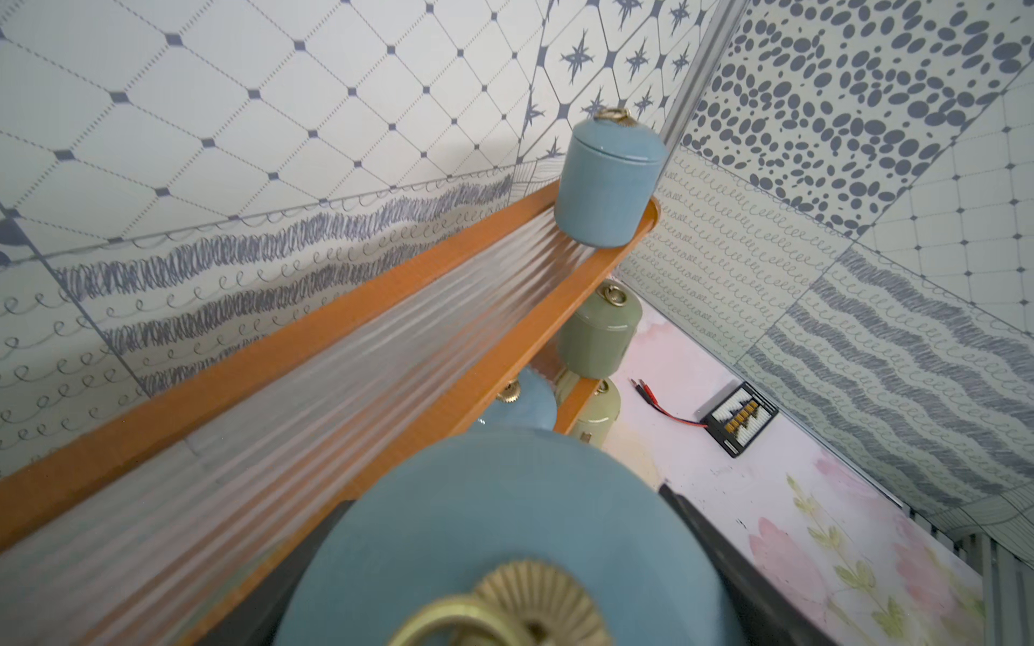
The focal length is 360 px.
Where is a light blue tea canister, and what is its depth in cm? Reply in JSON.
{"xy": [615, 151], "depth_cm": 26.0}
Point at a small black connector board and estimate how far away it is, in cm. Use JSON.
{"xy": [745, 413], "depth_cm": 59.8}
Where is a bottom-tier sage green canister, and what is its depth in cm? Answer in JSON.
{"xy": [601, 411], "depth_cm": 42.5}
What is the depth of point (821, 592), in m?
0.451
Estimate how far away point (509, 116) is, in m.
0.409
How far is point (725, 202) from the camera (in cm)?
67.2
